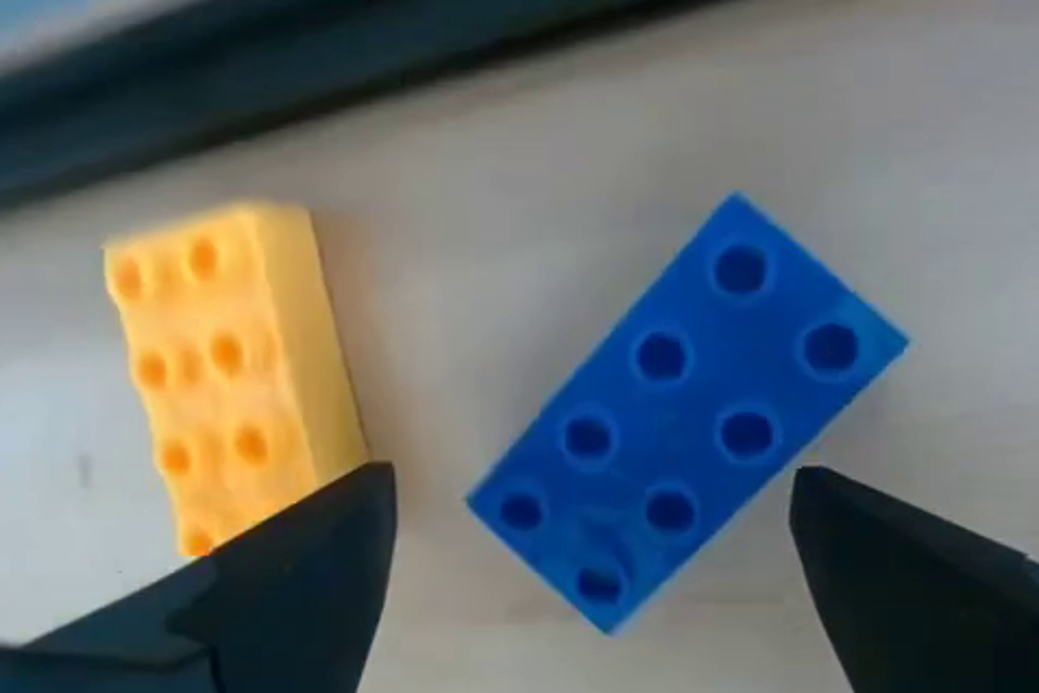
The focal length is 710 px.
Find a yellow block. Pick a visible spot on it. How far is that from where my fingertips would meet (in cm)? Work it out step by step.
Where the fingertips would meet: at (607, 488), depth ≈ 10.9 cm
Yellow block: at (234, 373), depth ≈ 12.6 cm
Ahead = object depth − fingertip depth = 12.6 − 10.9 = 1.7 cm
Right of the fingertips ≈ -6.5 cm
Down from the fingertips ≈ -1.7 cm
Distance = √(ahead² + right² + down²) = √(1.7² + (-6.5)² + (-1.7)²) = 6.9 cm
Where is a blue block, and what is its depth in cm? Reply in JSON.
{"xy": [689, 408], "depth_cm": 10.2}
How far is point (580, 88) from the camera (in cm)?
12.3
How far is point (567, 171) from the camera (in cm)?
12.6
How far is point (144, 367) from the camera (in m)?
0.129
